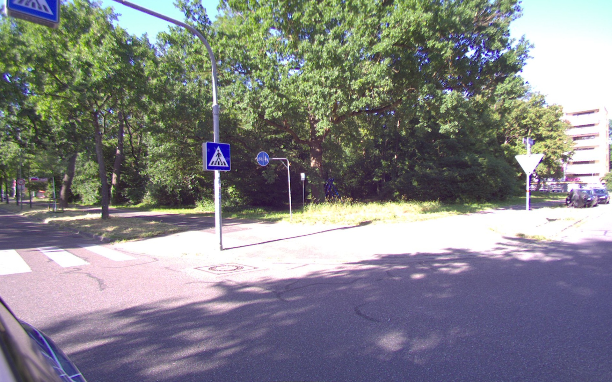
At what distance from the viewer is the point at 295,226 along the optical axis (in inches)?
531

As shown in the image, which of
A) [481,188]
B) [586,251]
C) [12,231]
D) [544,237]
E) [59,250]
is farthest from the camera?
[481,188]

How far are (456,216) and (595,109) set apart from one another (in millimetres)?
84173

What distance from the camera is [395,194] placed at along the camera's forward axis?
27998 millimetres

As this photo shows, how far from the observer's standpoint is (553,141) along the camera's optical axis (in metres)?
34.0

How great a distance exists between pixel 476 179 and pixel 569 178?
6964cm

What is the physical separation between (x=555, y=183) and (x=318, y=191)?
81041 millimetres

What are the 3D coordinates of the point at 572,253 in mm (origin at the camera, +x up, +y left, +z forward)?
(-1497, -6526, 7639)

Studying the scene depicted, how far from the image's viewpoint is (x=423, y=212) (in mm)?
18010

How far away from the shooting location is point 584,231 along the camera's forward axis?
1175 centimetres

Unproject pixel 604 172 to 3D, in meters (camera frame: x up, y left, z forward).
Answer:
(3.87, -67.06, 70.42)

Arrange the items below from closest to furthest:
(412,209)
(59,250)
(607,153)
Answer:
(59,250)
(412,209)
(607,153)

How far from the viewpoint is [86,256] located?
8174mm

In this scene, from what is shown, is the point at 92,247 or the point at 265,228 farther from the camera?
the point at 265,228

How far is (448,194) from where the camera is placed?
2634 cm

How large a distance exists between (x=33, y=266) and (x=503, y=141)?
47.9 m

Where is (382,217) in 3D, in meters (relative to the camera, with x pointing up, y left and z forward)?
(-1.32, -4.04, 15.84)

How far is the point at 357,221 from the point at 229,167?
673cm

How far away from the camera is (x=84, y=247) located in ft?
32.1

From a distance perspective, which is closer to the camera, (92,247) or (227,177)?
(92,247)

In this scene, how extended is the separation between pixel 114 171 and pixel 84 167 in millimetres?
3796

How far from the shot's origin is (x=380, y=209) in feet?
61.5

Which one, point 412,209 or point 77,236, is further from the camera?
point 412,209
